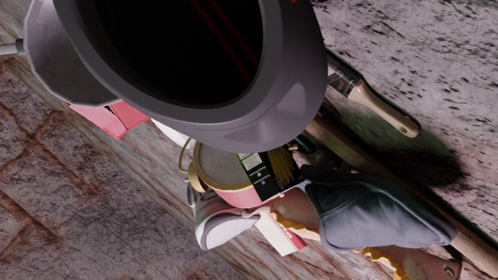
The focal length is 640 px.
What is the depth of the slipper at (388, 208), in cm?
71.9
